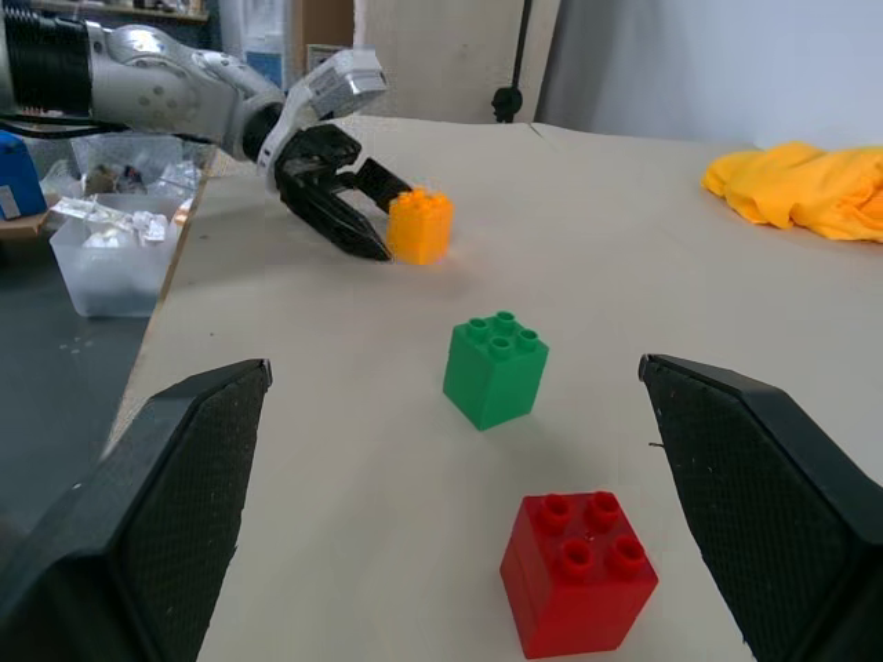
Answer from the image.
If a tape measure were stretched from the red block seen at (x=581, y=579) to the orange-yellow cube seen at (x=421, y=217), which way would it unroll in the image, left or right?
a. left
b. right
a.

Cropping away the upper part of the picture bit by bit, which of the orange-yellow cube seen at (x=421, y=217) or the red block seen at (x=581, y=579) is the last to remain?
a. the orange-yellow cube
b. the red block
b.

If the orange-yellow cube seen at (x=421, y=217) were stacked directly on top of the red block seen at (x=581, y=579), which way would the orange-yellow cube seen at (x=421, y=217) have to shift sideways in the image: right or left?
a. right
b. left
a.

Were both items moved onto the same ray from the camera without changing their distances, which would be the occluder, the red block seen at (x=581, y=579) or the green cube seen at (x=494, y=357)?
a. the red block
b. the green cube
a.

